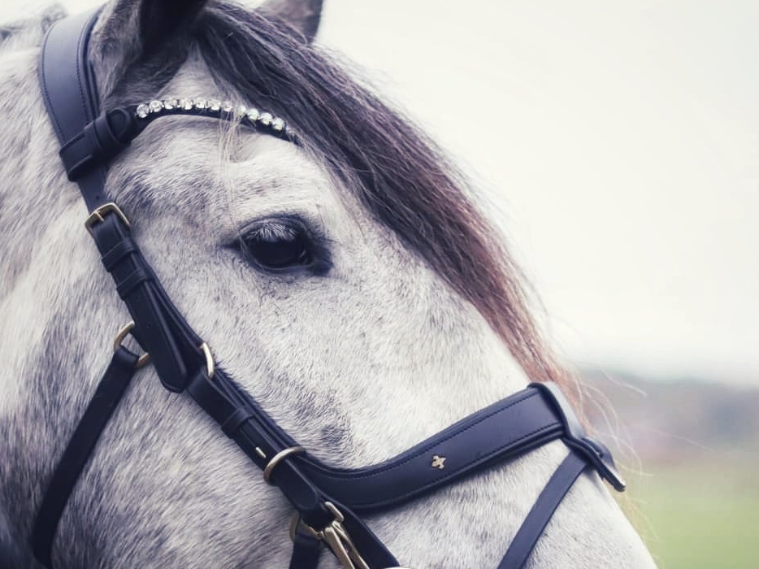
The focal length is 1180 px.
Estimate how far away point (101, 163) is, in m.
0.760
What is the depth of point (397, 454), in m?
0.700
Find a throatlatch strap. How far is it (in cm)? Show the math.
Position in the image: (83, 448)
Endpoints: (33, 551), (127, 348)
Size in pixels = sqrt((127 - 33)**2 + (551 - 348)**2) = 224 px
Physical size ~ 14.2 cm
Depth = focal length * physical size / size in pixels = 1180 * 14.2 / 224 = 74.8 cm
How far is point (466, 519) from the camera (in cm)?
70.0
